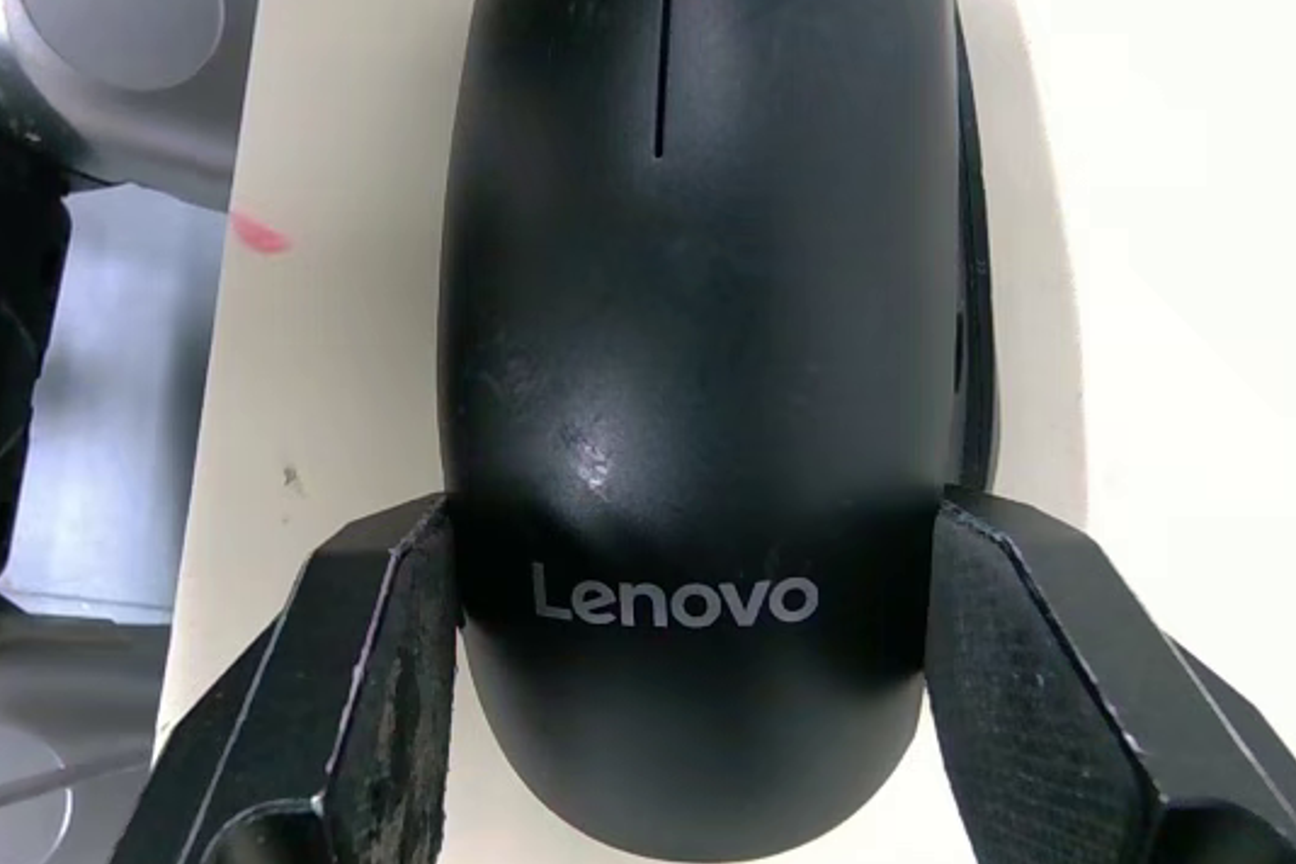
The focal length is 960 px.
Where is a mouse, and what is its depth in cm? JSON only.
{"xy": [700, 268], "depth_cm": 8.6}
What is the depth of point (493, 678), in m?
0.10
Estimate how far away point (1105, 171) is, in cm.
12.4
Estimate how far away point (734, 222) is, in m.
0.09
